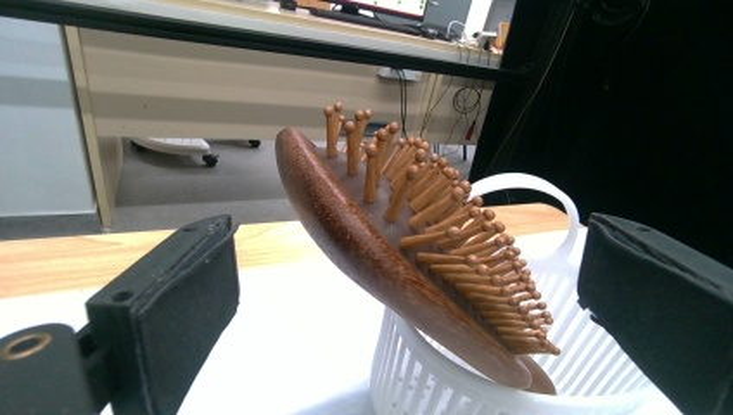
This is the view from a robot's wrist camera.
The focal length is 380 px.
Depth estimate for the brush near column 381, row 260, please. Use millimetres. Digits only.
85
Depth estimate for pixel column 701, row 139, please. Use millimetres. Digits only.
1042
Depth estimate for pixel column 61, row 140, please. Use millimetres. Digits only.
1061
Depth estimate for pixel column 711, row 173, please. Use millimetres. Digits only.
1029
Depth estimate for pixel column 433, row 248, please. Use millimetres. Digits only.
99
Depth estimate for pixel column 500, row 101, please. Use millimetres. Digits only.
1298
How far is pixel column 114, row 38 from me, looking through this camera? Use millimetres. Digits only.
1012
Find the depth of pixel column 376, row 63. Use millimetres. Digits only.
1015
